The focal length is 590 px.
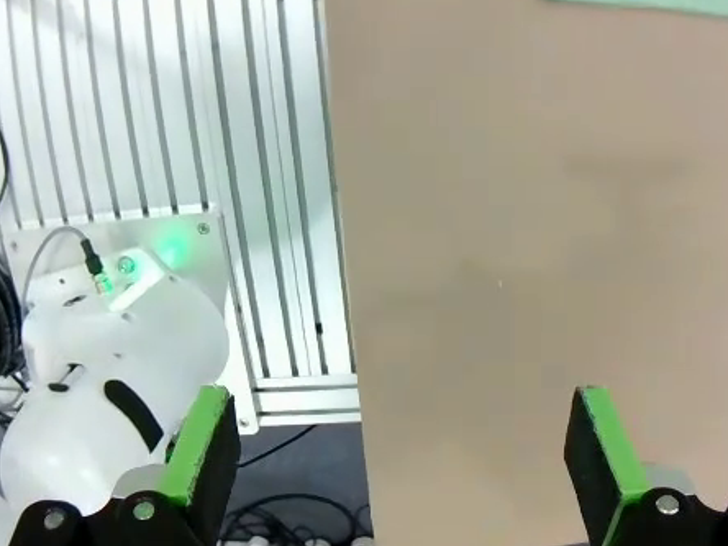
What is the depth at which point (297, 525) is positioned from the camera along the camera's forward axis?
5.466ft

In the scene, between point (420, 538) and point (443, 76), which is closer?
point (443, 76)

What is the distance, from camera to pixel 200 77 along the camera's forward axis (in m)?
0.48

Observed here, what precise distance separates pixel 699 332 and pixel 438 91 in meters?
0.27

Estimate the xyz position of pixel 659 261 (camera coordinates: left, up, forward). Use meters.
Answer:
(-0.210, 0.006, 0.386)

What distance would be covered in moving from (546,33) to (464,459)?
1.060 feet

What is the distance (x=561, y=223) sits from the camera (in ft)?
1.24

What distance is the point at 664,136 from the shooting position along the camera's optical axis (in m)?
0.35

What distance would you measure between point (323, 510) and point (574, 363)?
1401 millimetres

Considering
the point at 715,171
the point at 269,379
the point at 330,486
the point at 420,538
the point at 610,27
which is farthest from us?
the point at 330,486

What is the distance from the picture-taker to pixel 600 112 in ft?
1.15

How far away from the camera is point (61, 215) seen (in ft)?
1.77

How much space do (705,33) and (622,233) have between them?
0.15 m

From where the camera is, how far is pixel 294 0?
0.46 metres

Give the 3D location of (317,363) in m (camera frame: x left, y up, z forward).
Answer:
(0.047, -0.090, 0.586)

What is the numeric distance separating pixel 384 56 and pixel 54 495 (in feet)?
1.14

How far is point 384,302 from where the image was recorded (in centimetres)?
40.5

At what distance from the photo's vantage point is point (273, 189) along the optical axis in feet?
1.71

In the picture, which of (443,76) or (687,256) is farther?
(687,256)

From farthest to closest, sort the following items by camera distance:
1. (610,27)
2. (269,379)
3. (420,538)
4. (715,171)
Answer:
(269,379) > (420,538) > (715,171) > (610,27)

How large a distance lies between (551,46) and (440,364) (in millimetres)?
231

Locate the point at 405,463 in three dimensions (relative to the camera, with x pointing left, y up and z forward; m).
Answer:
(-0.032, -0.152, 0.458)
